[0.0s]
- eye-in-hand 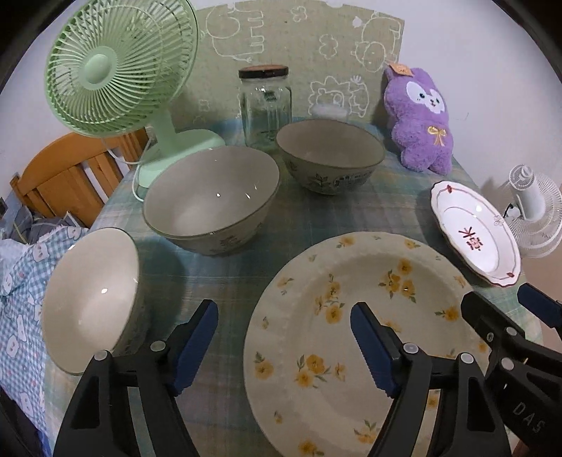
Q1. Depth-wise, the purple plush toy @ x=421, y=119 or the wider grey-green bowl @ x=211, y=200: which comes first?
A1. the wider grey-green bowl

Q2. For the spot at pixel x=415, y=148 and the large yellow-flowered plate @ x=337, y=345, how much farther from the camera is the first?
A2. 0.132 meters

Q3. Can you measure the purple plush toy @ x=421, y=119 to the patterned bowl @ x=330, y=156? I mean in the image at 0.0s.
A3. 0.190 meters

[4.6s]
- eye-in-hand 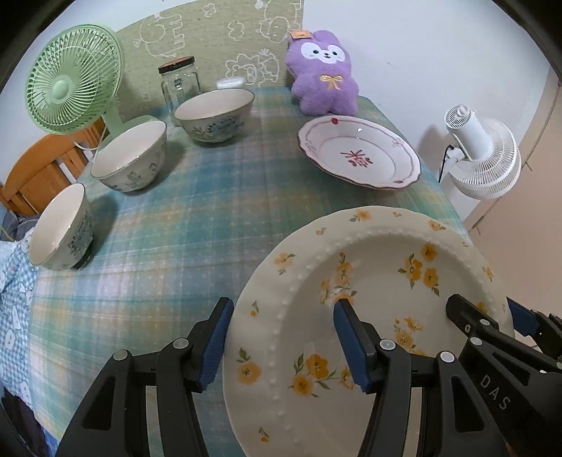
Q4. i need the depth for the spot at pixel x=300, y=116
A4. 0.355 meters

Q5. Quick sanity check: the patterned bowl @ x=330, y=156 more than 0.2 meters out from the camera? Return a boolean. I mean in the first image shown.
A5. true

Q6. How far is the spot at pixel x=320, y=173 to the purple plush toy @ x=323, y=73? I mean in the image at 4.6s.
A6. 0.225 meters

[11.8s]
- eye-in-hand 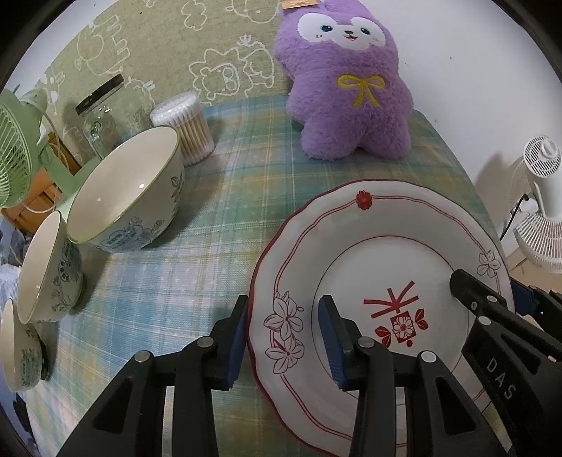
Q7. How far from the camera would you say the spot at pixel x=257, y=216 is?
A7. 0.173 meters

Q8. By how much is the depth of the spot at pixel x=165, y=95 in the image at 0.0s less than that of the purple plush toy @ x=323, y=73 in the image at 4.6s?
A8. 0.123 meters

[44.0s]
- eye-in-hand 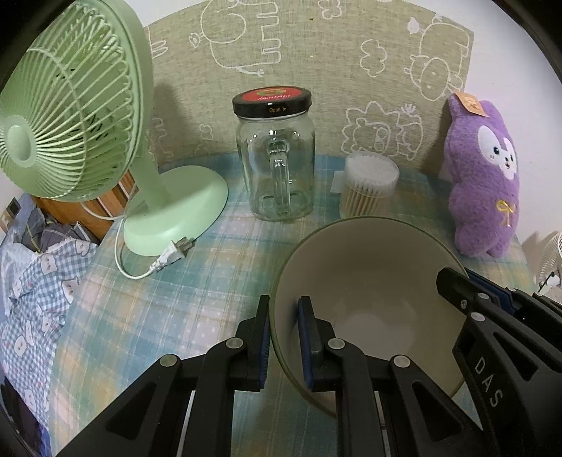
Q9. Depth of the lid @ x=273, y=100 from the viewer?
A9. 0.142 meters

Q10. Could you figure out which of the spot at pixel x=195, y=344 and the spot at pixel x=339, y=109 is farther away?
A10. the spot at pixel x=339, y=109

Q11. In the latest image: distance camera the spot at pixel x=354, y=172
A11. 0.192 meters

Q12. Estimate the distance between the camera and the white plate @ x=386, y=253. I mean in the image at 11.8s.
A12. 0.138 meters

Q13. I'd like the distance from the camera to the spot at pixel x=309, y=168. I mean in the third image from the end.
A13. 0.274 meters

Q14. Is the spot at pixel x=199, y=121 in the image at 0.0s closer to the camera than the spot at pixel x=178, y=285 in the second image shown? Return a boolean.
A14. false

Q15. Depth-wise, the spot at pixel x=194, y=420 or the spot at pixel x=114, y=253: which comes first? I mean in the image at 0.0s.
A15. the spot at pixel x=194, y=420

